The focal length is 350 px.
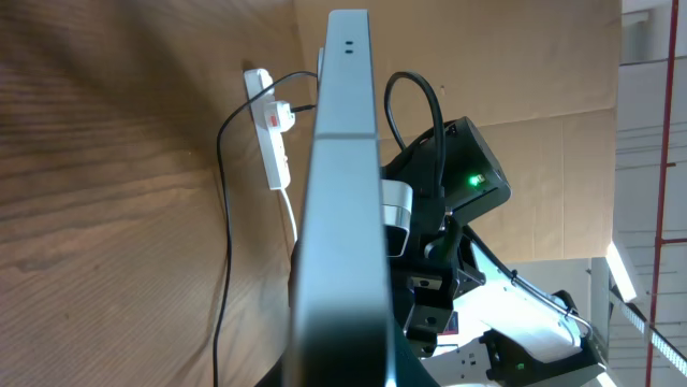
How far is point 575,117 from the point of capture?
0.876m

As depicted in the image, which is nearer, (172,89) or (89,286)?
(89,286)

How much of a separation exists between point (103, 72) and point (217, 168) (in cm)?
18.3

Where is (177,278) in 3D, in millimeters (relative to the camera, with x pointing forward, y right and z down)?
(357, -174, 87)

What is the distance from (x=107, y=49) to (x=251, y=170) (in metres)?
0.281

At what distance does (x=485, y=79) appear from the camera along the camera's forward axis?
34.84 inches

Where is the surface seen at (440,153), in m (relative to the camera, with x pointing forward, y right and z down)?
(0.237, 0.064, -0.028)

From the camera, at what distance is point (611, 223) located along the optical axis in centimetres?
93.8

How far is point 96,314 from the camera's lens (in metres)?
0.262

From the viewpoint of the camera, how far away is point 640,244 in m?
2.945

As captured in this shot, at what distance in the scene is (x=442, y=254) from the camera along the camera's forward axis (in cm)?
25.1

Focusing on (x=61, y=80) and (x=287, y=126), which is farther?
(x=287, y=126)

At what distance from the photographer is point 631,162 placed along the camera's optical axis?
9.221 feet

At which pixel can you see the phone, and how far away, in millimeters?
[344,192], 78 millimeters

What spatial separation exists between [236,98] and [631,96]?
10.786 ft

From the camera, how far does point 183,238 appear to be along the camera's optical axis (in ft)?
1.229

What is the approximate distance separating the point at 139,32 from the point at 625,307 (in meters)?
4.048

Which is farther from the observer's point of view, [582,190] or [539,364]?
[582,190]

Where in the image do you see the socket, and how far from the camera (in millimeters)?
(271, 123), 577 millimeters
